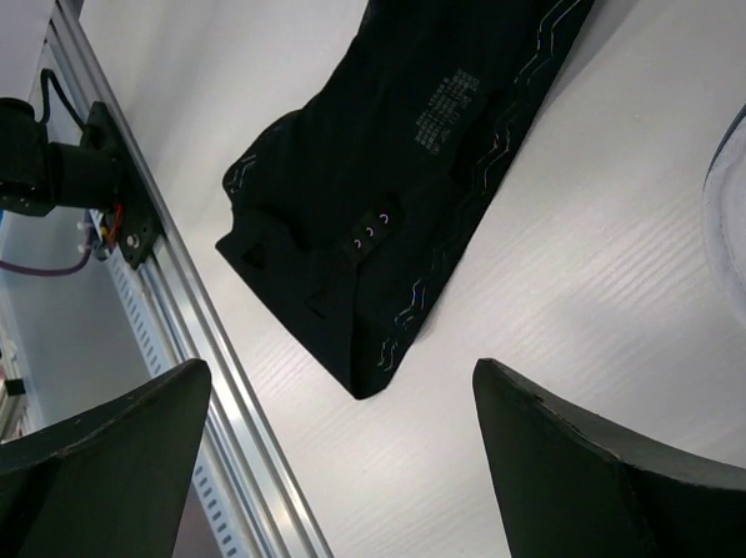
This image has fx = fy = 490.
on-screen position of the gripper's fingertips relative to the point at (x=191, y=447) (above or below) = Above.
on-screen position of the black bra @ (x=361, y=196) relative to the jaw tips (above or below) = Above.
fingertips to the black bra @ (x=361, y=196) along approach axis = 139 mm.
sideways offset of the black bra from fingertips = Right by 9 mm.
